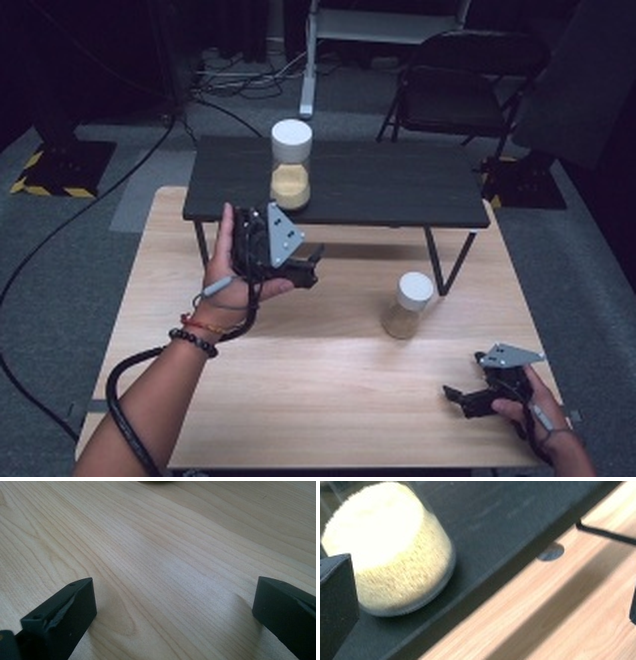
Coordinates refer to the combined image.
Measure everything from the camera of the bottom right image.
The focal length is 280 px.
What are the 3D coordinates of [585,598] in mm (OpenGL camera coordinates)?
(135, -34, -359)

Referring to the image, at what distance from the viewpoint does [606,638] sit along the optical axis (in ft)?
1.02

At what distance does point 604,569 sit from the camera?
1.256ft

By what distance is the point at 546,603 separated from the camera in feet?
1.23

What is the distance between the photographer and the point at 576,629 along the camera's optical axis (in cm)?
33.1

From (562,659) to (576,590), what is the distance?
101 millimetres

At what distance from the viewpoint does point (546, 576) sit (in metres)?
0.41

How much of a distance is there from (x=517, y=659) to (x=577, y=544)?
0.21 m

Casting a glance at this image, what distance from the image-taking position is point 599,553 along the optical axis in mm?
406

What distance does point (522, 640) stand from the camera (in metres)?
0.34

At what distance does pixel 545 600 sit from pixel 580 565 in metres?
0.08

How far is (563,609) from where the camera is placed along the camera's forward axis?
0.36 m

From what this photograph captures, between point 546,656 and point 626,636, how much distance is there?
8.6 centimetres

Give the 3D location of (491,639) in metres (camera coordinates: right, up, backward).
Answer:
(0.017, -0.088, -0.363)

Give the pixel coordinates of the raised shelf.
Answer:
(533, 489)

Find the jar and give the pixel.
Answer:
(383, 545)
